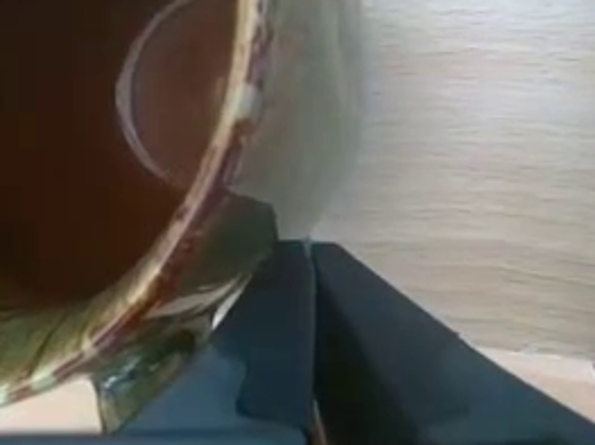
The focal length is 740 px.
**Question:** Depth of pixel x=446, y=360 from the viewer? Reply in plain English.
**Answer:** The camera is 0.070 m from pixel x=446, y=360.

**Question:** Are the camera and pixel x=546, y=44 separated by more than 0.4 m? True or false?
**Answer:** False.

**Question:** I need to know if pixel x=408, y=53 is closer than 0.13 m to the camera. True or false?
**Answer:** False.

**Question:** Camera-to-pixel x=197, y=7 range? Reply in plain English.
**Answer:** About 0.176 m from the camera.

